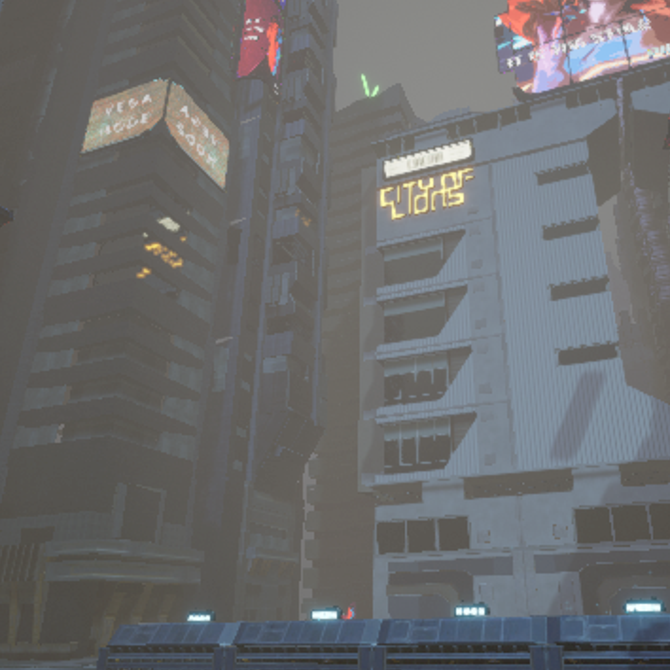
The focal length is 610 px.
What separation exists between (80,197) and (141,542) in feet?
95.8

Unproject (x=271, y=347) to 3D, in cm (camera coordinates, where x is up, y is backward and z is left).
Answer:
(-119, -5464, 519)

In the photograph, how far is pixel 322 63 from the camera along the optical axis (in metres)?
71.1

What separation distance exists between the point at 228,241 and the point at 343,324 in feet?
72.8

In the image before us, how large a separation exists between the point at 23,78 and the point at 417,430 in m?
46.0

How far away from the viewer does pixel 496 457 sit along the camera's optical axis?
46.7 metres

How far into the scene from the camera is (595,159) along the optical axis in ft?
189

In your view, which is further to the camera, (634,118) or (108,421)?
(634,118)

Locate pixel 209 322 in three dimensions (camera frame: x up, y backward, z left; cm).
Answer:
(94, -5435, 1041)

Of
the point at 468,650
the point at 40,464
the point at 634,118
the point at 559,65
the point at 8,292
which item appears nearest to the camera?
the point at 468,650

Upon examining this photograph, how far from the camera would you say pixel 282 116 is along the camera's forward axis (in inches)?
2603

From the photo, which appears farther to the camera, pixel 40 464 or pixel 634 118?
pixel 634 118

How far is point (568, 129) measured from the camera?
5551cm

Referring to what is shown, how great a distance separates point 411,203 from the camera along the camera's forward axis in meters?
60.1

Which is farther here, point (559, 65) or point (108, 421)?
point (559, 65)

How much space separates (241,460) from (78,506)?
12.7m

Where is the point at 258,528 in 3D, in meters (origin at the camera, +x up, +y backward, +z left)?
(-15.99, -50.35, 5.96)

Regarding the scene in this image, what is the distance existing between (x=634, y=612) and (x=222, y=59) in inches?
2430

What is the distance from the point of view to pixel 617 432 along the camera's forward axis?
141 ft

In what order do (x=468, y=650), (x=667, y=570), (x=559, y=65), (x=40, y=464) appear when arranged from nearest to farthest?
1. (x=468, y=650)
2. (x=667, y=570)
3. (x=40, y=464)
4. (x=559, y=65)

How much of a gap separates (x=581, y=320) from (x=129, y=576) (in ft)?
124

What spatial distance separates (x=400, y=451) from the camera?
51.3 metres

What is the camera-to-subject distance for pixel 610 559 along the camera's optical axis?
132 feet
